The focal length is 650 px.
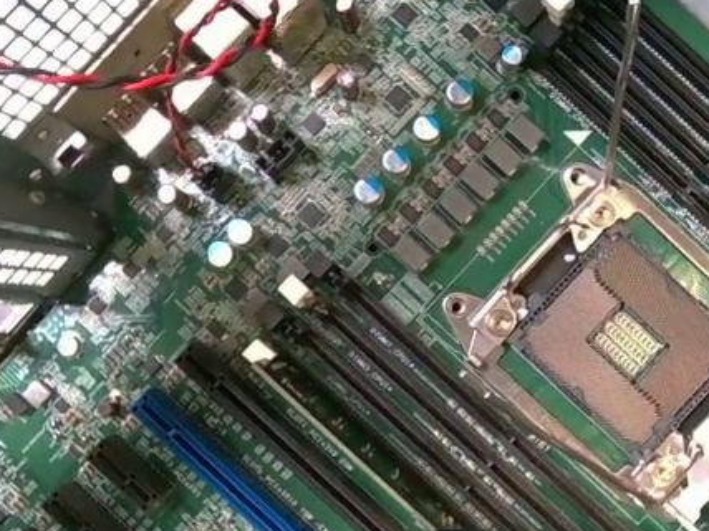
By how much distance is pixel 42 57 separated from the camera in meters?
0.167

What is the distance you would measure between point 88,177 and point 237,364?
7.4 cm

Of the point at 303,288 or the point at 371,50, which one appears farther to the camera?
the point at 371,50

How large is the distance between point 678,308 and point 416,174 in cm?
9.3

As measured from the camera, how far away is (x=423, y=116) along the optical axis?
0.201 metres

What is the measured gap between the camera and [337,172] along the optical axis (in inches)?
8.36

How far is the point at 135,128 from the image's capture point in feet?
0.665

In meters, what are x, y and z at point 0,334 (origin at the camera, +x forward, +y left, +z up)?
(0.209, 0.108, -0.022)

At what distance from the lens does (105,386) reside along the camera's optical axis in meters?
0.215

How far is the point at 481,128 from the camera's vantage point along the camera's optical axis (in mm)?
209

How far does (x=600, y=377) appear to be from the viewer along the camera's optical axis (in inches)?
7.80

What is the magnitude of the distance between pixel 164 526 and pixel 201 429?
35 millimetres

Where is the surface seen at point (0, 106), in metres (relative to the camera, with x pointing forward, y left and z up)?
(0.169, 0.086, 0.039)

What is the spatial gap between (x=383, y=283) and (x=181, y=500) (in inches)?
3.77

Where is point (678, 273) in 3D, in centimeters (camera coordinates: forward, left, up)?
(19.9, -10.3, -0.2)

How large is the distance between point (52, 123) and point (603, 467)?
191 millimetres

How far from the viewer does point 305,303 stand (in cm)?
19.7

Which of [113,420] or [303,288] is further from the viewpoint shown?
[113,420]

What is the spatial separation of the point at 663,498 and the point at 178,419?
15.3 cm

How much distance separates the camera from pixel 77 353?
0.215m
